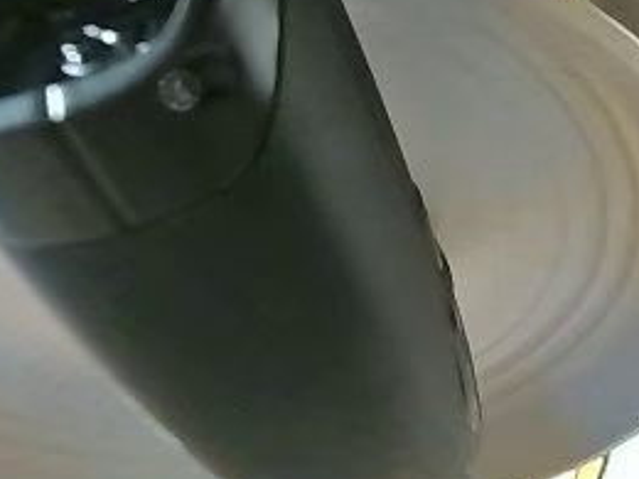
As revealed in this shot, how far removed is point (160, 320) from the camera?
69 mm

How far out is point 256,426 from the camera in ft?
0.263

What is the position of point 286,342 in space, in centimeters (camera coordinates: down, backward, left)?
(1.0, -7.1, 0.3)

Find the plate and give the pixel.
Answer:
(610,237)

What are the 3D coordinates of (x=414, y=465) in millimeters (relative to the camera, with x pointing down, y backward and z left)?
(27, -89, -12)

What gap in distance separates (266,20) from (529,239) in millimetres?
97

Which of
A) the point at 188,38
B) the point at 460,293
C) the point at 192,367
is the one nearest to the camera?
the point at 188,38

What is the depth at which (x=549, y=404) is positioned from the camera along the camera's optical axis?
16.5 cm

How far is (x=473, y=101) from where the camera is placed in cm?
11.0

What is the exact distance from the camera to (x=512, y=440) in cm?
16.9

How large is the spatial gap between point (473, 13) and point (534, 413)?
10.7 cm

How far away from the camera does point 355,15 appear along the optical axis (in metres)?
0.095

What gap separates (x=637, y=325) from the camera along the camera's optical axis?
14.8cm

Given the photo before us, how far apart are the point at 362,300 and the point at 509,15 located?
4.3cm

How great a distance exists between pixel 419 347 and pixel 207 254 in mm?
26

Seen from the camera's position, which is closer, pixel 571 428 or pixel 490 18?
pixel 490 18

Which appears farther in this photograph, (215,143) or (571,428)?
(571,428)

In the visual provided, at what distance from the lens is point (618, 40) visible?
0.090 m
